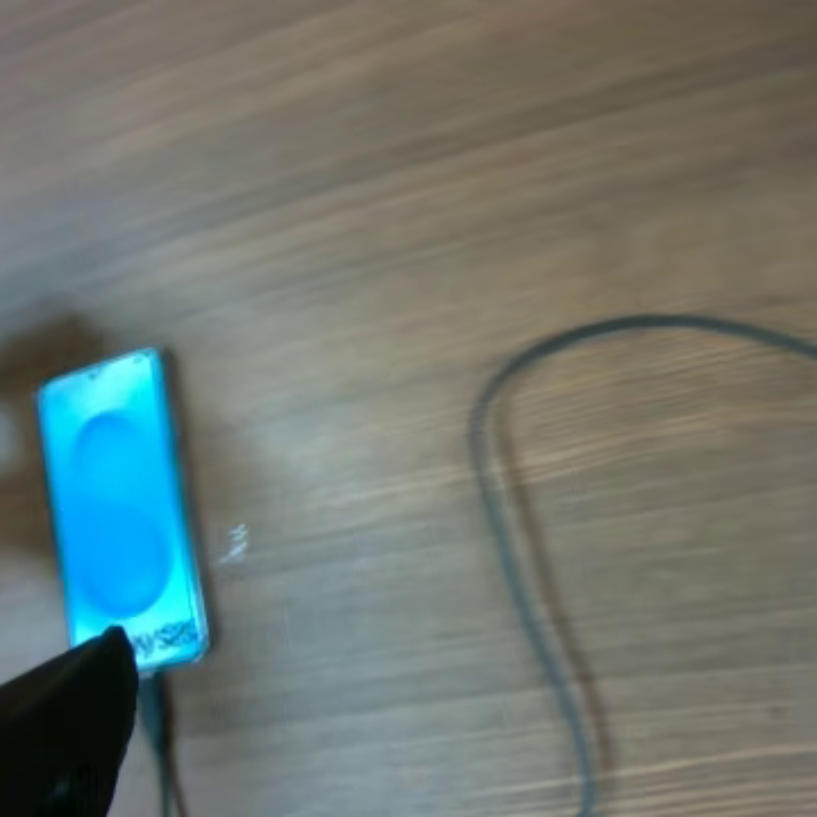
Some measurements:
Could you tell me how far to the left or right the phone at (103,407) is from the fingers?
Left by 18.5 cm.
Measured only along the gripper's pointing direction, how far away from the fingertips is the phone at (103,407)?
24.2 cm.
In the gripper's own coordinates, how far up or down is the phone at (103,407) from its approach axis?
Down by 7.3 cm.
